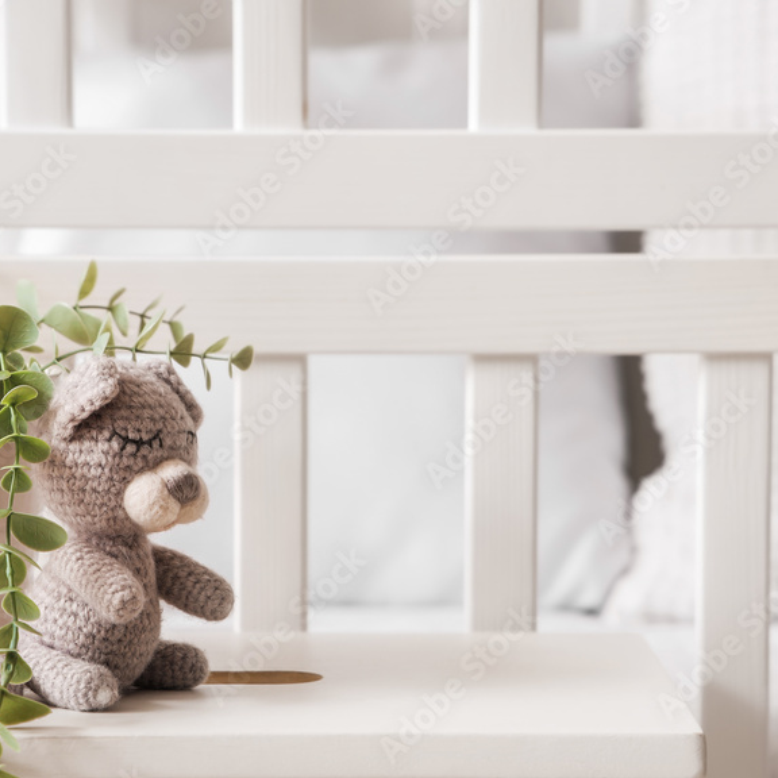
Prompt: Along its longest axis, how long is the crocheted teddy bear?
Response: Roughly 5.7 in

Prompt: To pick up the crocheted teddy bear, how wide is it across?
Response: Roughly 3.3 in

